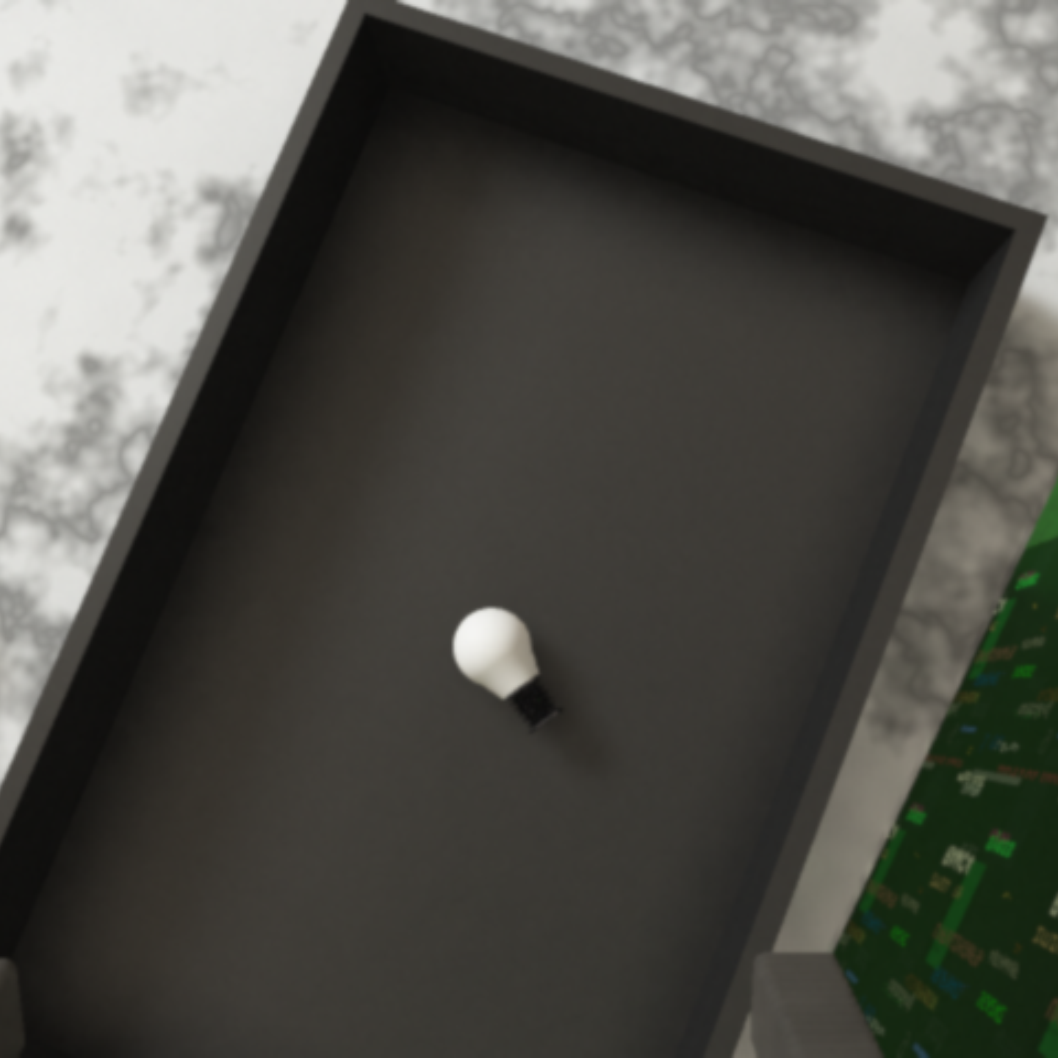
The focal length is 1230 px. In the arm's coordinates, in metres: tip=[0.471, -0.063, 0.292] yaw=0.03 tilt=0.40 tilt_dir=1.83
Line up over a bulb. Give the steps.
Bulb: pixel (503, 662)
Where the gripper would land: (524, 810)
Offset right in the image ~ -0.004 m
Offset up in the image ~ 0.040 m
Image right, in the arm's axes = (cos(yaw), sin(yaw)) = (cos(0.03), sin(0.03)) = (1.000, 0.030)
Image up, in the arm's axes = (-sin(yaw), cos(yaw)) = (-0.030, 1.000)
Move = offset right * image right + offset up * image up = -0.004 * (1.000, 0.030) + 0.040 * (-0.030, 1.000) = (-0.005, 0.040) m
Goal = tip + move = (0.471, -0.063) + (-0.005, 0.040) = (0.466, -0.023) m
Length of the move = sqrt((-0.005)**2 + 0.040**2) = 0.040 m
Lined up before the move (within 0.02 m)? 0.040 >= 0.02, so no
